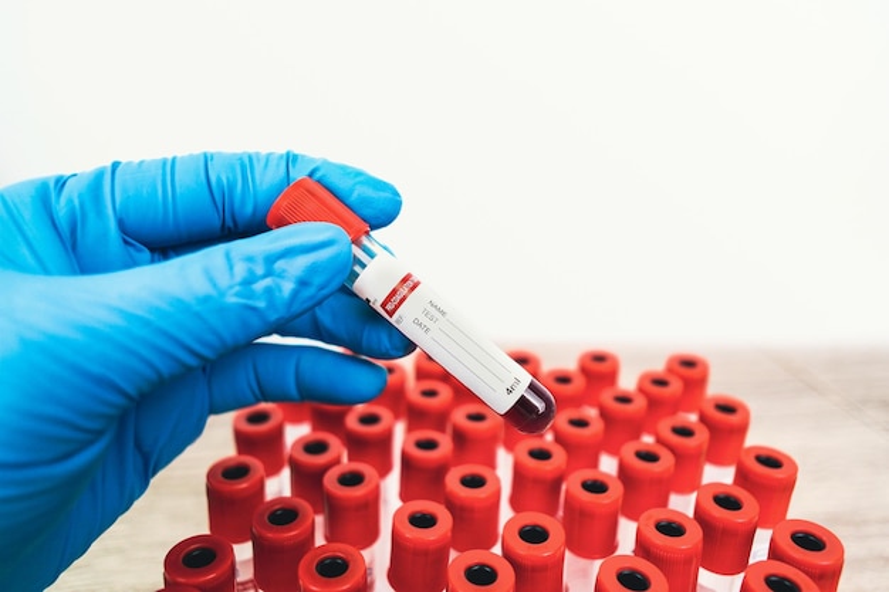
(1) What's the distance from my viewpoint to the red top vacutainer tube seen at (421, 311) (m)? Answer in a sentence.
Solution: The distance from the camera to the red top vacutainer tube seen at (421, 311) is 0.240 m.
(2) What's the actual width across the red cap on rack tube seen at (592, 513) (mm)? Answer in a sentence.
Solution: To fit around the red cap on rack tube seen at (592, 513), the fingers should spread 14 mm.
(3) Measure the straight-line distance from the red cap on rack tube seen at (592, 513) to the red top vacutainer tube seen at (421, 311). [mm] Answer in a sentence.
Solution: Measured in 3D, the distance from the red cap on rack tube seen at (592, 513) to the red top vacutainer tube seen at (421, 311) is 70 mm.
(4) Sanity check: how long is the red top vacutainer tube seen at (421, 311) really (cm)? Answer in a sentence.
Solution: From one end to the other, the red top vacutainer tube seen at (421, 311) is roughly 7.9 cm.
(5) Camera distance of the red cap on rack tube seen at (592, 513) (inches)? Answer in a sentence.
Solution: The red cap on rack tube seen at (592, 513) sits 10.5 in from the camera.
